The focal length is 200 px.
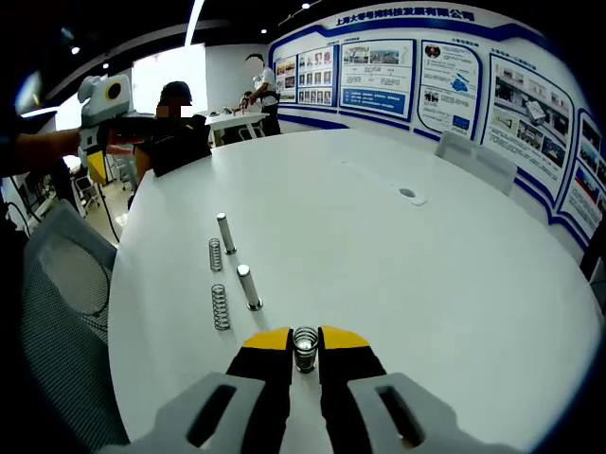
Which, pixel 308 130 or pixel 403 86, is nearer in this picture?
pixel 403 86

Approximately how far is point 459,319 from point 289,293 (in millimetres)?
208

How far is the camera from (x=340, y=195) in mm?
385

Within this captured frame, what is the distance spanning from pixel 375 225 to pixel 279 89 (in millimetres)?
4621

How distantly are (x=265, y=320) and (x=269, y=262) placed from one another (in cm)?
8.0

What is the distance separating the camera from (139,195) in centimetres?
41.9

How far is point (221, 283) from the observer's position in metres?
0.216

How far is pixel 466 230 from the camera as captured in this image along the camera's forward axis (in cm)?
30.7

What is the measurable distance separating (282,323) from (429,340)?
0.507ft

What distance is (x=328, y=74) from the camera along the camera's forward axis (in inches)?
92.41

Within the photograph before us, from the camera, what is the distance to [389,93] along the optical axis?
69.48 inches

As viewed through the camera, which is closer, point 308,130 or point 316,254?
point 316,254

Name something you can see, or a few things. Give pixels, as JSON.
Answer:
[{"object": "mesh chair", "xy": [66, 312]}]

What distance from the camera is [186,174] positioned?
503 mm

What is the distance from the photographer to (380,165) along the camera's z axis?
0.542 meters

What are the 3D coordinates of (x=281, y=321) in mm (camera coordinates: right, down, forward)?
(-24, 86, 183)

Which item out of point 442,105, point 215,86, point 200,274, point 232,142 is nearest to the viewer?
point 200,274

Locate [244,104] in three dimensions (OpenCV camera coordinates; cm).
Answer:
(-80.6, -169.4, 212.4)
